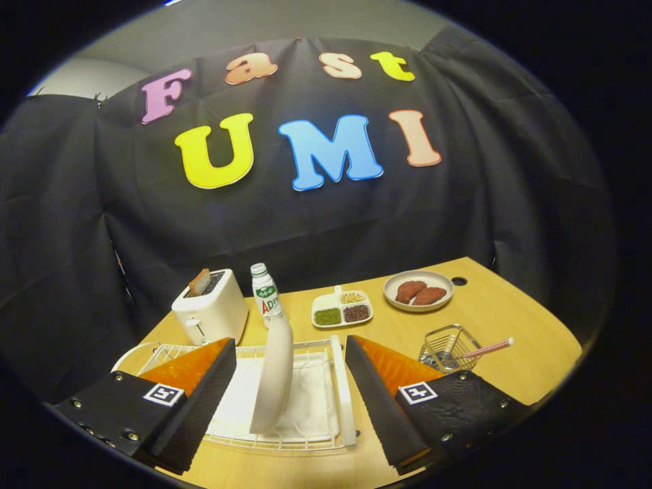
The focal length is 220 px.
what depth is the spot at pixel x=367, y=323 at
48.7 cm

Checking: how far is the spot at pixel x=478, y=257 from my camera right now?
89.4 cm

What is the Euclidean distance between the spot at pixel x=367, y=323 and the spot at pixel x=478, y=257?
77.7 cm

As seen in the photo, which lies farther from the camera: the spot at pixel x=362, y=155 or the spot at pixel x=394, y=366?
The spot at pixel x=362, y=155

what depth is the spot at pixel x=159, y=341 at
47.3 cm

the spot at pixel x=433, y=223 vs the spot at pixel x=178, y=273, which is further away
The spot at pixel x=433, y=223

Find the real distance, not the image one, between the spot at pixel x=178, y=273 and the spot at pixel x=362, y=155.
89.8 cm

